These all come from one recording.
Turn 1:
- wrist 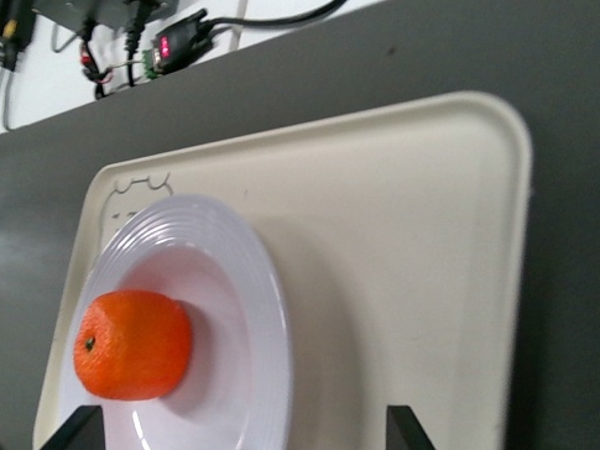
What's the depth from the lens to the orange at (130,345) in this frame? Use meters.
0.262 meters.
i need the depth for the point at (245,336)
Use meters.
0.266 meters.
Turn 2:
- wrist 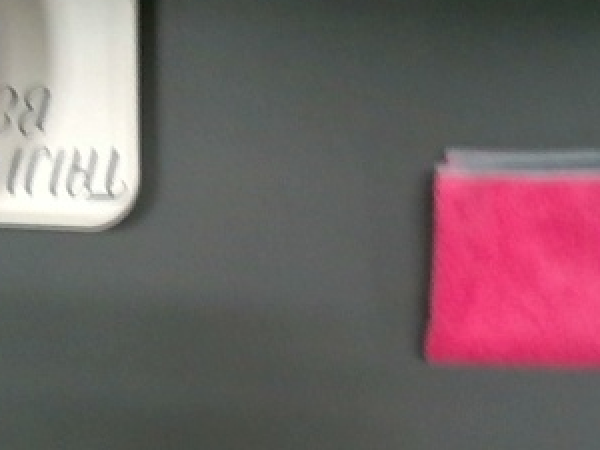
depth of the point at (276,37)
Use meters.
0.467 meters.
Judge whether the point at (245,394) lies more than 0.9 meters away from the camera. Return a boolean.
False
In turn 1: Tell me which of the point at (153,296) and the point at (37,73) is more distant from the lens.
The point at (37,73).
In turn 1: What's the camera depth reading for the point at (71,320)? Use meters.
0.411 meters.
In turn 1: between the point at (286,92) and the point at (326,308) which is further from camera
The point at (286,92).
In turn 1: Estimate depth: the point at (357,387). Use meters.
0.220 meters.
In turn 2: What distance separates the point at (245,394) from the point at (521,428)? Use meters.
0.172 meters.
